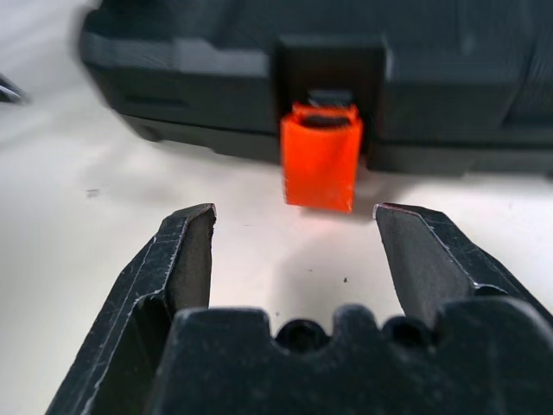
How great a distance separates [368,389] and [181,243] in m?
0.045

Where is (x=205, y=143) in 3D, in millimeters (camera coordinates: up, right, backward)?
(29, -32, -164)

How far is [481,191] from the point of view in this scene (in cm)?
13.3

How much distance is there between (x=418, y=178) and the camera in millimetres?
141

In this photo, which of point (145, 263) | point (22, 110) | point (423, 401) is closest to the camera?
point (423, 401)

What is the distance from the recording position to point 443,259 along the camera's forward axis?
0.070 m

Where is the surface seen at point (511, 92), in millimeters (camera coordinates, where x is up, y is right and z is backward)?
(33, 70, -99)

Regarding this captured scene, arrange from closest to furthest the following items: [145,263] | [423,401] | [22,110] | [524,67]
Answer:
[423,401] < [145,263] < [524,67] < [22,110]

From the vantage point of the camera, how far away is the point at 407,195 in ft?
0.451

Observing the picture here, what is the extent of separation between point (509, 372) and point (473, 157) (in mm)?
98

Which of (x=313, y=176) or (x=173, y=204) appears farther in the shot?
(x=173, y=204)

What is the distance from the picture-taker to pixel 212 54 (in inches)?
4.74

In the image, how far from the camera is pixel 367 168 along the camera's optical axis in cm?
14.8

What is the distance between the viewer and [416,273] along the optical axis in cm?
8.3

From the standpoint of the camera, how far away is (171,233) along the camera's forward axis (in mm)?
76

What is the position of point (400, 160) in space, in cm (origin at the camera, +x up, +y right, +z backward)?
(1.8, 5.2, -13.7)

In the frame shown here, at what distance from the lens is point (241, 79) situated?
11.9cm

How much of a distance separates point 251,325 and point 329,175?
78 millimetres

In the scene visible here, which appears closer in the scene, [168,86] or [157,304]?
[157,304]

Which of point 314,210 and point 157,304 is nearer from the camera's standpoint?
point 157,304

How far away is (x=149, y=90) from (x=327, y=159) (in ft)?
0.267

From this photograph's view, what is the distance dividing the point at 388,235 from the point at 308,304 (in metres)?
0.038

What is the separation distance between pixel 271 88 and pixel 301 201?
0.144 ft
